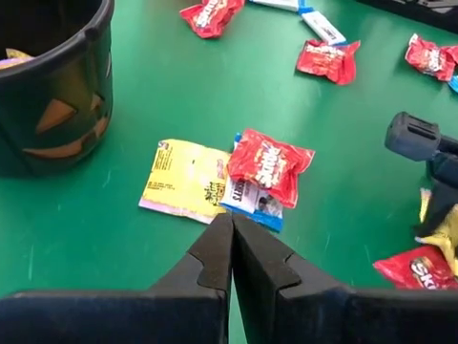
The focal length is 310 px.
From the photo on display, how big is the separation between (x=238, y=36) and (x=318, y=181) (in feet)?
0.771

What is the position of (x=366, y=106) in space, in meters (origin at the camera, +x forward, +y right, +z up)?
(0.396, 0.168, 0.081)

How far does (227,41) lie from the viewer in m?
0.416

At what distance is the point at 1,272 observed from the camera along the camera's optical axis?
0.718ft

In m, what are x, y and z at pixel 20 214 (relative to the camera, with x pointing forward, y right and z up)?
(0.244, -0.175, -0.036)

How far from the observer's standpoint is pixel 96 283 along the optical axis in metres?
0.229

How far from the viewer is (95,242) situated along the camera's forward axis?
0.246 meters

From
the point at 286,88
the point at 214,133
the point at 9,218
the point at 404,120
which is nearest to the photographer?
the point at 9,218

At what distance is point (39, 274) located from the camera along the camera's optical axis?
0.735 feet

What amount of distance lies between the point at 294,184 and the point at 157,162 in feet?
0.424

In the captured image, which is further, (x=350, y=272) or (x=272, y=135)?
(x=272, y=135)

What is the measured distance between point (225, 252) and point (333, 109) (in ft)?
1.134

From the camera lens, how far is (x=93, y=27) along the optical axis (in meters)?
0.180

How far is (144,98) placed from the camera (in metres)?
0.337

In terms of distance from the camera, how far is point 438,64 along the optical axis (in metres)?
0.455

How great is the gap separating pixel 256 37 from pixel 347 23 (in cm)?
16.4
